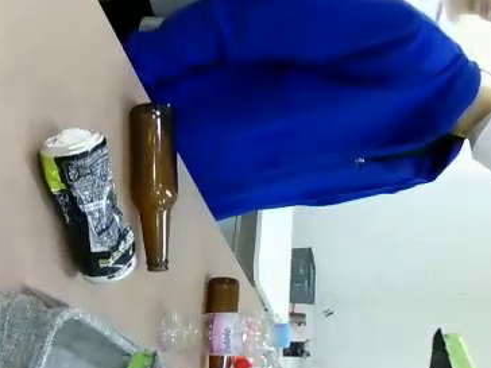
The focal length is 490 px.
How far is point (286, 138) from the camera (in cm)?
75.9
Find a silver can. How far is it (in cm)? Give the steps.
Position in the image: (89, 206)
Edges: (65, 130), (108, 279)
Size in the image = √((108 - 65)² + (279 - 130)²) = 155 px
Actual size ≈ 13.5 cm
Distance = focal length · actual size / size in the image = 490 · 13.5 / 155 = 42.7 cm
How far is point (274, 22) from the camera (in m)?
0.69
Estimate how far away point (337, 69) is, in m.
0.70
